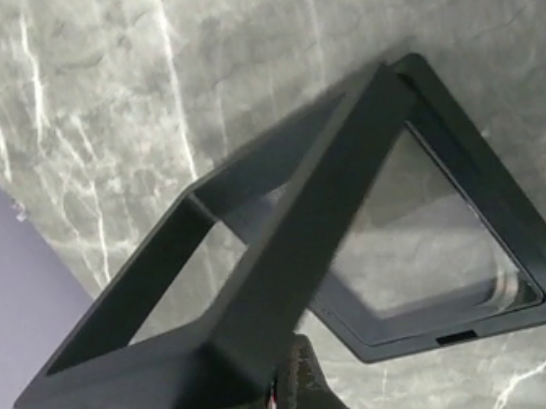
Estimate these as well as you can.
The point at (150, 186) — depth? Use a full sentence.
The point at (150, 186) appears at a camera distance of 18.9 cm.
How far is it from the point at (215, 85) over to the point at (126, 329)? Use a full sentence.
The actual distance between the point at (215, 85) and the point at (126, 329) is close to 6.0 cm.
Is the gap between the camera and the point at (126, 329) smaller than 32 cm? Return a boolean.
True
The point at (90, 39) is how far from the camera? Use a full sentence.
From the lens, the point at (90, 39) is about 16.3 cm away.
